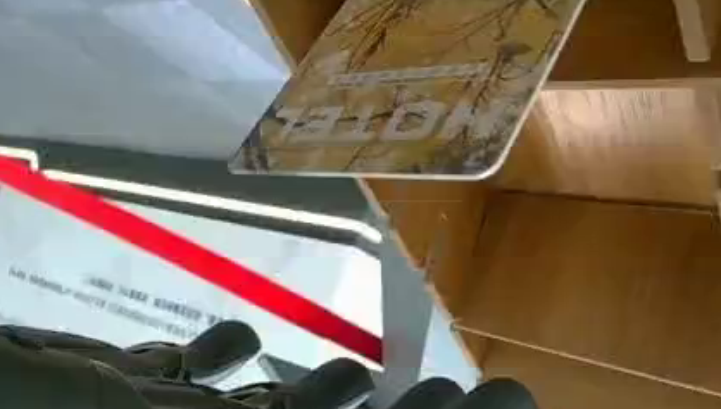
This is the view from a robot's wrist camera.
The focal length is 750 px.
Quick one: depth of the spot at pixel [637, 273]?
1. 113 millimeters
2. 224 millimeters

2.

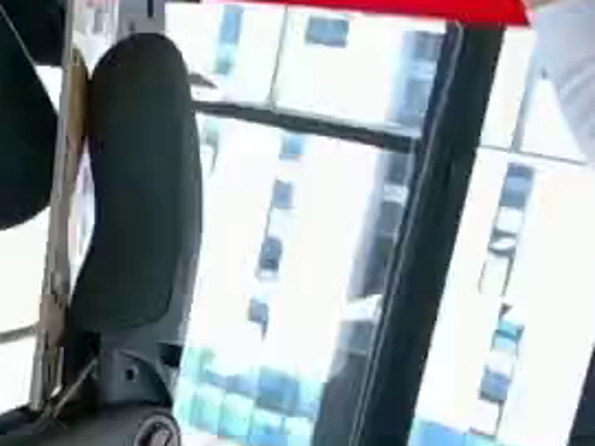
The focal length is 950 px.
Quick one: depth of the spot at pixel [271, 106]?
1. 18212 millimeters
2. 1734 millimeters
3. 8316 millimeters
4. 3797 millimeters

4.

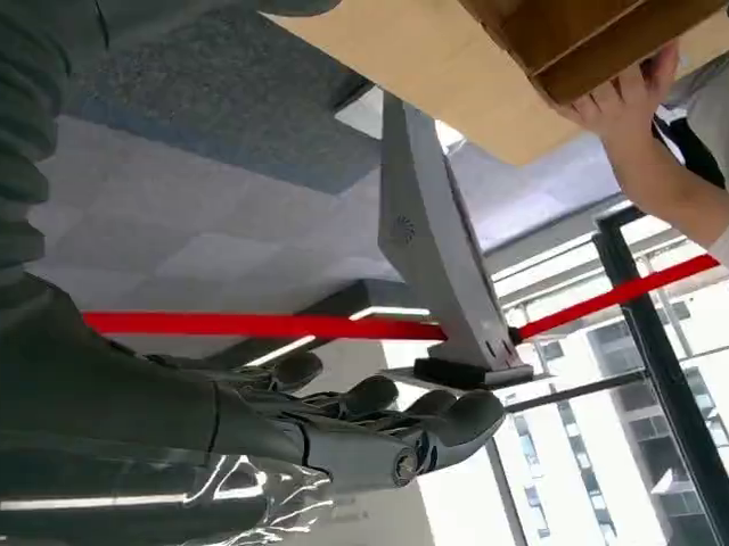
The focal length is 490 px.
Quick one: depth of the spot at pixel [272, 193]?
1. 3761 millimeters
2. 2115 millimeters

2.

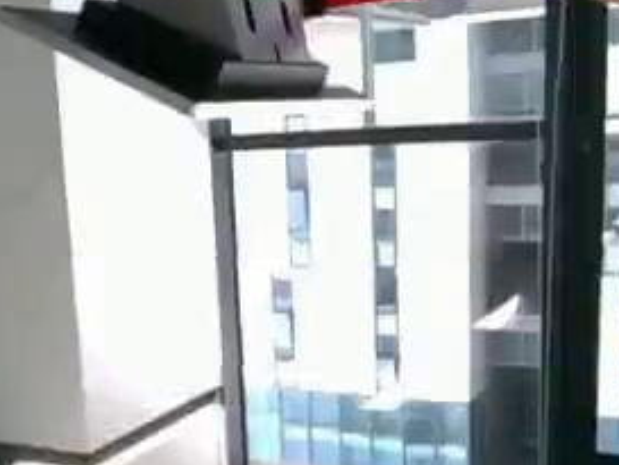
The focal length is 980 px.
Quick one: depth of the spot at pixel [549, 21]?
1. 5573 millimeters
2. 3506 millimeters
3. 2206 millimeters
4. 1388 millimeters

2.

